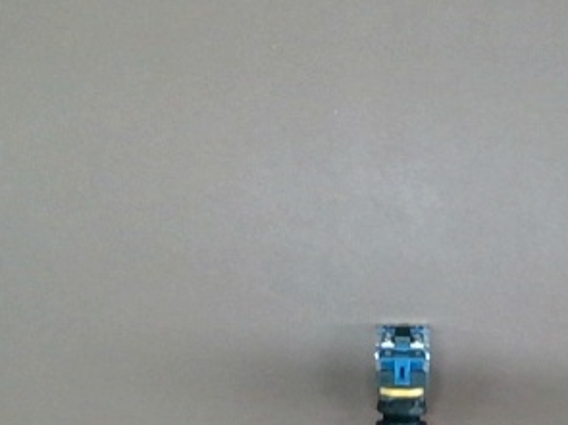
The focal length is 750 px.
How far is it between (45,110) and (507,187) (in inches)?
11.19

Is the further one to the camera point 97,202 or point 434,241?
point 97,202

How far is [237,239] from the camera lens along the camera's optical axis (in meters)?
0.45

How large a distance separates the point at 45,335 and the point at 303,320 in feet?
0.53

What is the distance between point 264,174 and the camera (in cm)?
45.5

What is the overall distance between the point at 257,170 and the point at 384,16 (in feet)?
0.39

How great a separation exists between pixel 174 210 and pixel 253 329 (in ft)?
0.28

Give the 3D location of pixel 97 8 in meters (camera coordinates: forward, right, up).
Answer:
(0.482, -0.112, 0.122)

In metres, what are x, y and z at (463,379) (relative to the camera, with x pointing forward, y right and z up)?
(0.423, 0.105, -0.098)

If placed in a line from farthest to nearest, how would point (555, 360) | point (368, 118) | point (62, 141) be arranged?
1. point (62, 141)
2. point (368, 118)
3. point (555, 360)

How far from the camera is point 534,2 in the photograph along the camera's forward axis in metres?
0.43

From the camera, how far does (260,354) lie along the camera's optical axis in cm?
44.6

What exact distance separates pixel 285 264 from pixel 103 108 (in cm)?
14.7

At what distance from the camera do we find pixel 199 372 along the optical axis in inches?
17.81

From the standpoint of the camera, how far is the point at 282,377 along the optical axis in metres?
0.44

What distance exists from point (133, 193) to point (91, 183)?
0.090 ft

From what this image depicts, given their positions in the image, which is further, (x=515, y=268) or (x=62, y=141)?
(x=62, y=141)

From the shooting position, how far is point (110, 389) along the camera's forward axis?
46.2cm

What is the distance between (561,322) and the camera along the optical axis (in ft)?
1.36

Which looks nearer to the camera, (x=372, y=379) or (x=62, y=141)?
(x=372, y=379)

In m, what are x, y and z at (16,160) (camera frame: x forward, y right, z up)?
(0.484, -0.163, 0.030)

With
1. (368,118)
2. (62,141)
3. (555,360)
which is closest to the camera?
(555,360)

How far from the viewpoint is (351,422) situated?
433 mm
